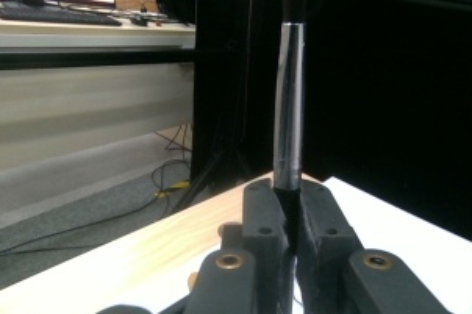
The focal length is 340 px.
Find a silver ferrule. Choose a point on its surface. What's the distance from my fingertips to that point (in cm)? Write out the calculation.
Where the fingertips would meet: pixel (281, 209), depth ≈ 11.4 cm
Silver ferrule: pixel (286, 164), depth ≈ 9.6 cm
Forward = object depth − fingertip depth = 9.6 − 11.4 = -1.8 cm
Right of the fingertips ≈ 0.0 cm
Down from the fingertips ≈ -1.4 cm
Straight-line distance = √(forward² + right² + down²) = √((-1.8)² + 0.0² + (-1.4)²) = 2.3 cm
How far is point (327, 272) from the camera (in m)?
0.08
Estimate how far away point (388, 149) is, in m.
1.10
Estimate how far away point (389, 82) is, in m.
1.04
